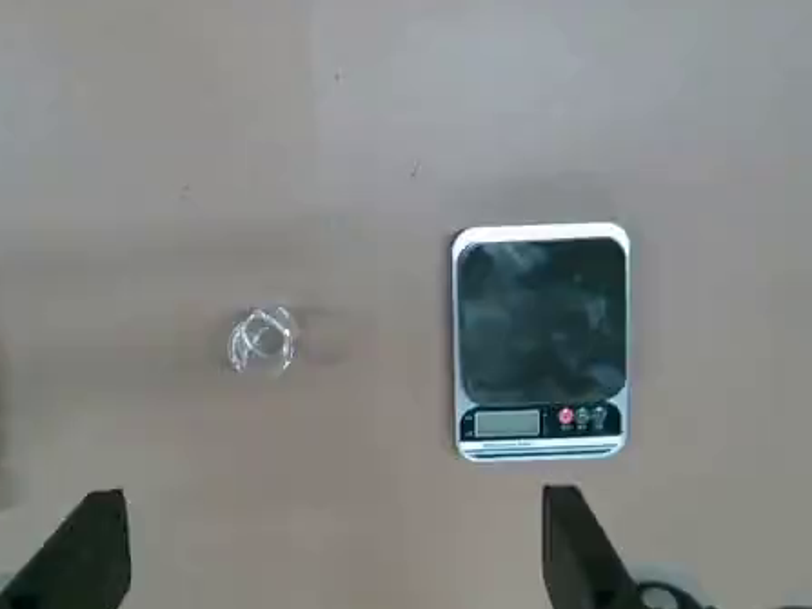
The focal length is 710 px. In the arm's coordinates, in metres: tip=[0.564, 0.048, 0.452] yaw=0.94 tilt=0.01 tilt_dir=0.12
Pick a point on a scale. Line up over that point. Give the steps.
Scale: at (536, 291)
Going straight down, the gripper lands at: (368, 245)
Offset right in the picture: about 0.137 m
Offset up in the picture: about -0.036 m
Picture right, in the arm's axes = (cos(yaw), sin(yaw)) = (cos(0.94), sin(0.94)) = (0.590, 0.808)
Picture up, in the arm's axes = (-sin(yaw), cos(yaw)) = (-0.808, 0.590)
Move = offset right * picture right + offset up * picture up = 0.137 * (0.590, 0.808) + (-0.036) * (-0.808, 0.590) = (0.110, 0.089) m
Goal = tip + move = (0.564, 0.048) + (0.110, 0.089) = (0.674, 0.137) m
Distance to move = sqrt(0.110^2 + 0.089^2) = 0.141 m
Lined up before the move (within 0.02 m)? 0.141 >= 0.02, so no
